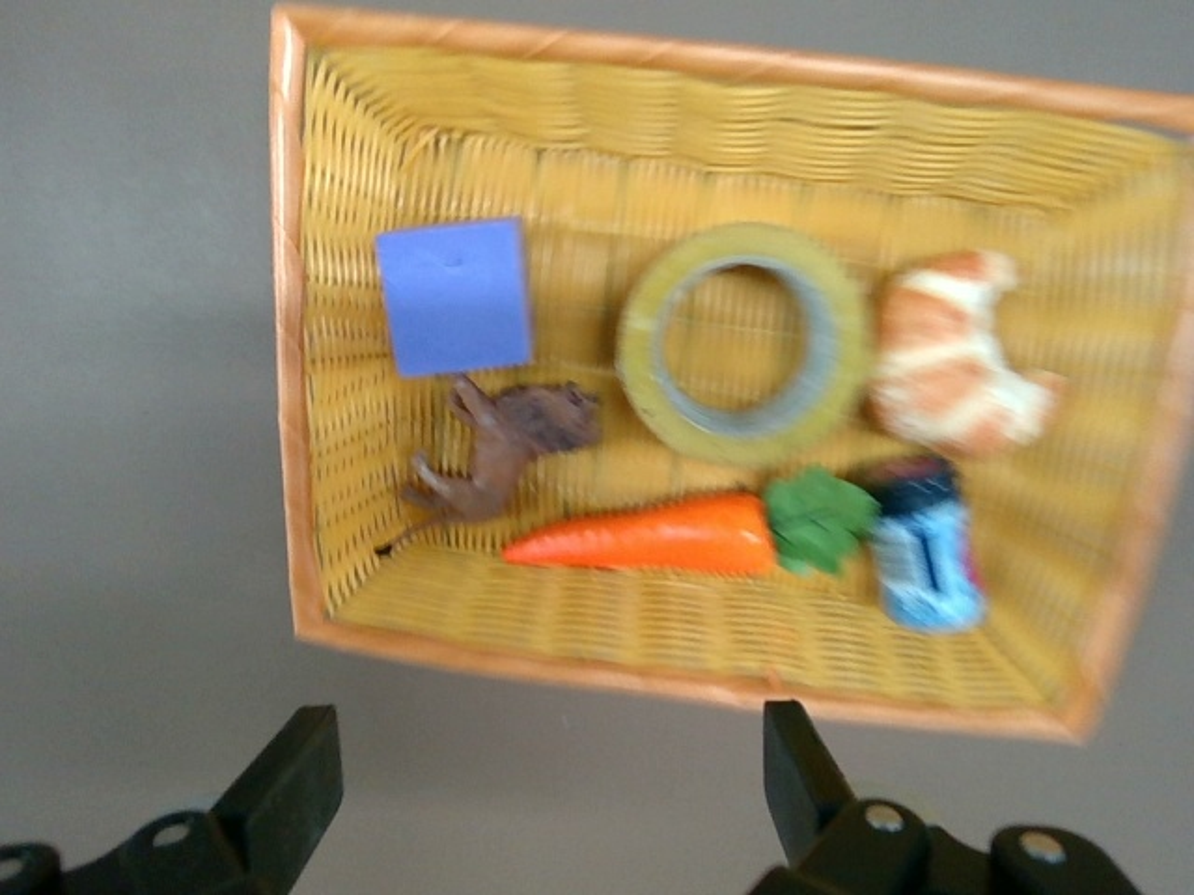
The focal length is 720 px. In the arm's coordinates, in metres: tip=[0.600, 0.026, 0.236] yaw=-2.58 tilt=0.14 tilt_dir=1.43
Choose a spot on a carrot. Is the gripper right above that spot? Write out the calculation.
Carrot: pixel (711, 532)
Going straight down, the gripper lands at: (614, 467)
Offset right in the picture ≈ 0.050 m
Offset up in the picture ≈ -0.026 m
Picture right, in the arm's axes = (cos(yaw), sin(yaw)) = (cos(-2.58), sin(-2.58)) = (-0.846, -0.533)
Picture up, in the arm's axes = (-sin(yaw), cos(yaw)) = (0.533, -0.846)
Move = offset right * picture right + offset up * picture up = 0.050 * (-0.846, -0.533) + (-0.026) * (0.533, -0.846) = (-0.056, -0.005) m
Goal = tip + move = (0.600, 0.026) + (-0.056, -0.005) = (0.544, 0.021) m
Length of the move = sqrt((-0.056)^2 + (-0.005)^2) = 0.056 m
Lined up (within 0.02 m)? 0.056 >= 0.02, so no
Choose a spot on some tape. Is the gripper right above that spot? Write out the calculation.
Tape: pixel (765, 433)
Going straight down, the gripper lands at: (614, 467)
Offset right in the picture ≈ 0.073 m
Offset up in the picture ≈ 0.027 m
Picture right, in the arm's axes = (cos(yaw), sin(yaw)) = (cos(-2.58), sin(-2.58)) = (-0.846, -0.533)
Picture up, in the arm's axes = (-sin(yaw), cos(yaw)) = (0.533, -0.846)
Move = offset right * picture right + offset up * picture up = 0.073 * (-0.846, -0.533) + 0.027 * (0.533, -0.846) = (-0.047, -0.062) m
Goal = tip + move = (0.600, 0.026) + (-0.047, -0.062) = (0.553, -0.036) m
Length of the move = sqrt((-0.047)^2 + (-0.062)^2) = 0.078 m
Lined up (within 0.02 m)? 0.078 >= 0.02, so no
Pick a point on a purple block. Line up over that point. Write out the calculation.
Purple block: pixel (454, 278)
Going straight down, the gripper lands at: (614, 467)
Offset right in the picture ≈ -0.064 m
Offset up in the picture ≈ 0.099 m
Picture right, in the arm's axes = (cos(yaw), sin(yaw)) = (cos(-2.58), sin(-2.58)) = (-0.846, -0.533)
Picture up, in the arm's axes = (-sin(yaw), cos(yaw)) = (0.533, -0.846)
Move = offset right * picture right + offset up * picture up = -0.064 * (-0.846, -0.533) + 0.099 * (0.533, -0.846) = (0.107, -0.050) m
Goal = tip + move = (0.600, 0.026) + (0.107, -0.050) = (0.707, -0.024) m
Length of the move = sqrt(0.107^2 + (-0.050)^2) = 0.118 m
Lined up before the move (within 0.02 m)? 0.118 >= 0.02, so no
